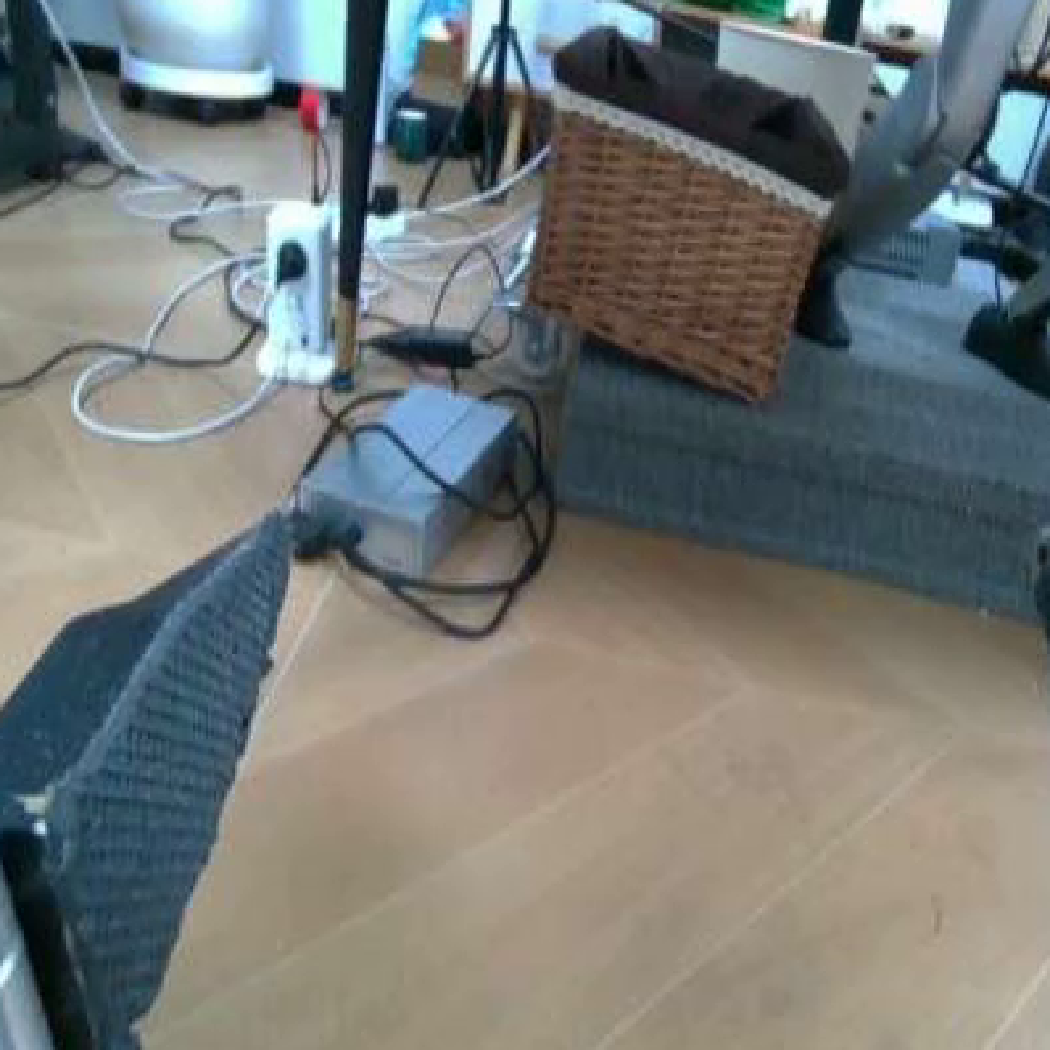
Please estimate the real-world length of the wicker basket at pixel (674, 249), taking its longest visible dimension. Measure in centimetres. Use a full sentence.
End to end, the wicker basket at pixel (674, 249) spans about 27.9 cm.
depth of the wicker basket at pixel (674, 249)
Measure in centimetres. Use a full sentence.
The depth at the wicker basket at pixel (674, 249) is 90.1 cm.
